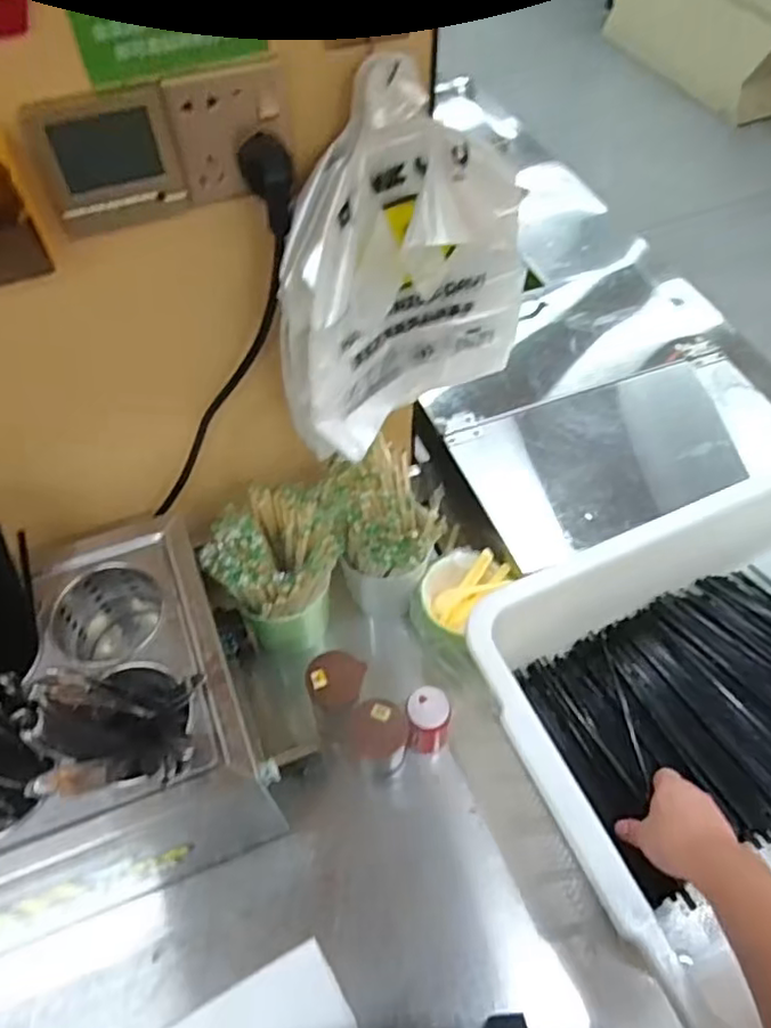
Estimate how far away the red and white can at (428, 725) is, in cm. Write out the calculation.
Endpoints: (427, 685), (427, 755)
Actual size: about 7.6 cm
Size in pixels = 755 - 685 = 70 px
Focal length: about 690 px
Distance = focal length * actual size / size in pixels = 690 * 7.6 / 70 = 74.9 cm
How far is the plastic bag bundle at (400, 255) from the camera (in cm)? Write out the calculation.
Endpoints: (367, 57), (364, 455)
Actual size: about 34.9 cm
Size in pixels = sqrt((367 - 364)^2 + (455 - 57)^2) = 398 px
Distance = focal length * actual size / size in pixels = 690 * 34.9 / 398 = 60.5 cm
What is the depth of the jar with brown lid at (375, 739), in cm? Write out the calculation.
Endpoints: (379, 699), (379, 779)
Actual size: about 8.5 cm
Size in pixels = 779 - 699 = 80 px
Distance = focal length * actual size / size in pixels = 690 * 8.5 / 80 = 73.3 cm
